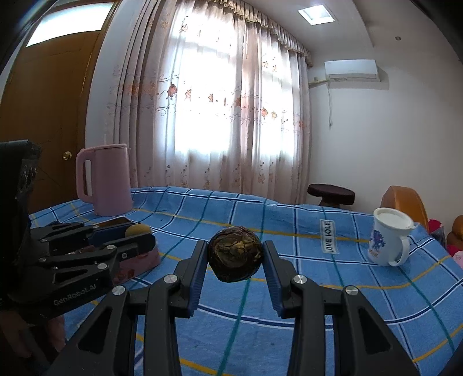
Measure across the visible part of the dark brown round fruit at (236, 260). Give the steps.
Physical size ~ 3.7 cm
Opposite edges: (228, 227), (242, 280)
Size in pixels = sqrt((242 - 228)**2 + (280 - 227)**2) = 55 px
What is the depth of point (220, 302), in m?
0.20
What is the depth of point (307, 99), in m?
2.04
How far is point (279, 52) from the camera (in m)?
1.58
